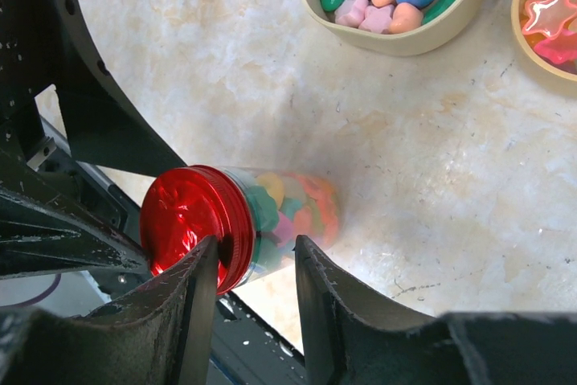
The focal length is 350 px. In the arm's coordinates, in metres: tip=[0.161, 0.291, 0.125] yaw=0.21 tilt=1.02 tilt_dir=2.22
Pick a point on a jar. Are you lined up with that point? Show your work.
Jar: pixel (255, 207)
Spot straight below the gripper: (352, 226)
Error right in the picture ≈ -0.010 m
Error up in the picture ≈ 0.014 m
Picture right, in the arm's axes = (cos(yaw), sin(yaw)) = (cos(0.21), sin(0.21)) = (0.978, 0.208)
Picture up, in the arm's axes = (-sin(yaw), cos(yaw)) = (-0.208, 0.978)
Move = error right · picture right + error up · picture up = -0.010 · (0.978, 0.208) + 0.014 · (-0.208, 0.978) = (-0.013, 0.012) m
Goal = tip + move = (0.161, 0.291) + (-0.013, 0.012) = (0.148, 0.303) m
Length of the move = √((-0.013)² + 0.012²) = 0.018 m
Lined up (within 0.02 m)? 0.018 < 0.02, so yes
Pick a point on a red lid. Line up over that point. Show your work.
Red lid: pixel (194, 207)
Spot straight below the gripper: (352, 226)
Error right in the picture ≈ -0.028 m
Error up in the picture ≈ 0.014 m
Picture right, in the arm's axes = (cos(yaw), sin(yaw)) = (cos(0.21), sin(0.21)) = (0.978, 0.208)
Picture up, in the arm's axes = (-sin(yaw), cos(yaw)) = (-0.208, 0.978)
Move = error right · picture right + error up · picture up = -0.028 · (0.978, 0.208) + 0.014 · (-0.208, 0.978) = (-0.030, 0.008) m
Goal = tip + move = (0.161, 0.291) + (-0.030, 0.008) = (0.131, 0.299) m
Length of the move = √((-0.030)² + 0.008²) = 0.031 m
Lined up before moving (within 0.02 m)? 0.031 ≥ 0.02, so no
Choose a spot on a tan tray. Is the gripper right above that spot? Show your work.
Tan tray: pixel (419, 41)
Spot straight below the gripper: (352, 226)
Error right in the picture ≈ 0.050 m
Error up in the picture ≈ 0.105 m
Picture right, in the arm's axes = (cos(yaw), sin(yaw)) = (cos(0.21), sin(0.21)) = (0.978, 0.208)
Picture up, in the arm's axes = (-sin(yaw), cos(yaw)) = (-0.208, 0.978)
Move = error right · picture right + error up · picture up = 0.050 · (0.978, 0.208) + 0.105 · (-0.208, 0.978) = (0.027, 0.113) m
Goal = tip + move = (0.161, 0.291) + (0.027, 0.113) = (0.188, 0.404) m
Length of the move = √(0.027² + 0.113²) = 0.116 m
Lined up (within 0.02 m)? 0.116 ≥ 0.02, so no
